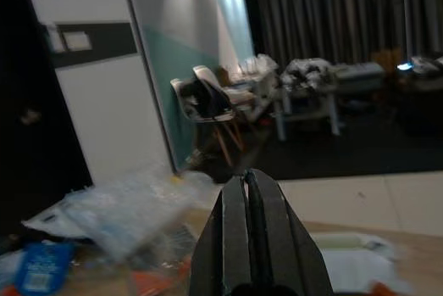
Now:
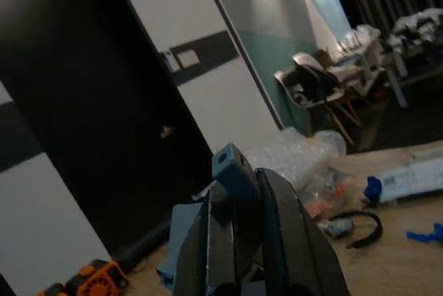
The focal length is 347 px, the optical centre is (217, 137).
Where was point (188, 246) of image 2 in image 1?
on the gripper
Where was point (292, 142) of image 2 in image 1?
[155, 181]
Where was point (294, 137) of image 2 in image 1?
[159, 176]
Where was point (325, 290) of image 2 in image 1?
on the gripper
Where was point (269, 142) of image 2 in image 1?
[130, 178]
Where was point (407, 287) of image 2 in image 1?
out of view
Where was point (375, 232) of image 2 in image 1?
out of view
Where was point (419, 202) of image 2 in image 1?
out of view
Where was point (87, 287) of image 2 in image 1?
out of view
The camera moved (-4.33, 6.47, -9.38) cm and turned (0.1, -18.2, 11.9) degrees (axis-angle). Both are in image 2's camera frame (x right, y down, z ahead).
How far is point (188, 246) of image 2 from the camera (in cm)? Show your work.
Match in image 1: it moves with the camera, so can't triangulate
Depth ≈ 8.0 cm
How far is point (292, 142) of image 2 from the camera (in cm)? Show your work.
Match in image 1: (155, 181)
Lens distortion: small
With the camera's turn undone = (155, 181) rotated by (-0.1, 18.2, -11.9) degrees = (276, 182)
Disparity in y = 182 - 142 = 40 px
Pixels from centre = 182 - 137 = 45 px
Depth = (focal length × move down - pixels from centre × move ahead) / disparity = (347 × 6.47 - 45 × (-9.38)) / 40 = (2245.09 - (-422.1)) / 40 = 2667.19 / 40 = 66.7 cm
